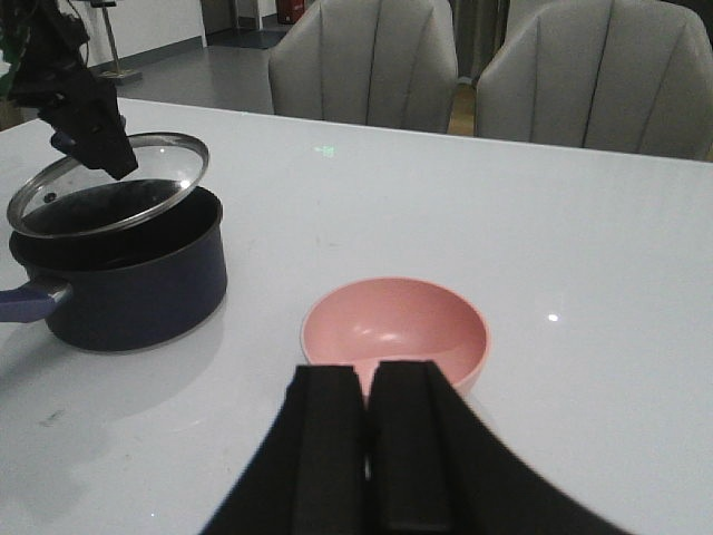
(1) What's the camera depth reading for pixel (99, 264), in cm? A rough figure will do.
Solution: 53
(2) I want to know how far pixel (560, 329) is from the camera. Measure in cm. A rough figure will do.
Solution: 48
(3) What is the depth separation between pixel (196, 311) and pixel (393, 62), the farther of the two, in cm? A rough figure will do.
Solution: 90
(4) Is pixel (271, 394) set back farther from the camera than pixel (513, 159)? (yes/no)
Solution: No
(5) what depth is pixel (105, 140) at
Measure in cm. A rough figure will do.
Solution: 43
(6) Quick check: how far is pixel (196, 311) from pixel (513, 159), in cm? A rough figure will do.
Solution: 54
